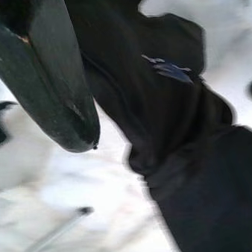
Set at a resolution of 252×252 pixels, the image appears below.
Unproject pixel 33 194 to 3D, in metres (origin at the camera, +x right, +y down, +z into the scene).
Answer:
(-0.321, 0.240, 1.071)

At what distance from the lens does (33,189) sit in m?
1.06

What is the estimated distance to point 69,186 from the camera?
41.05 inches

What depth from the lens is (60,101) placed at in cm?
7.3

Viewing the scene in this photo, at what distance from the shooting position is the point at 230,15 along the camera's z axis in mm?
770

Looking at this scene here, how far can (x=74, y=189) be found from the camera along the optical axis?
1047 mm

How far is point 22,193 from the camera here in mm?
1073

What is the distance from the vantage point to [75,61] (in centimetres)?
8.0

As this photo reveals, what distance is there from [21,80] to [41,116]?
0.042 ft

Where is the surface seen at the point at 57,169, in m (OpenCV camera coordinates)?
(-0.225, 0.146, 1.019)

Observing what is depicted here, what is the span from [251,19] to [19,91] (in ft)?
2.70

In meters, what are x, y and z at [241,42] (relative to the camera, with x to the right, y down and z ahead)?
(0.313, -0.226, 0.792)

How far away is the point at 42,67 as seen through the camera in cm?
6.5

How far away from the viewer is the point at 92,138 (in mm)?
98
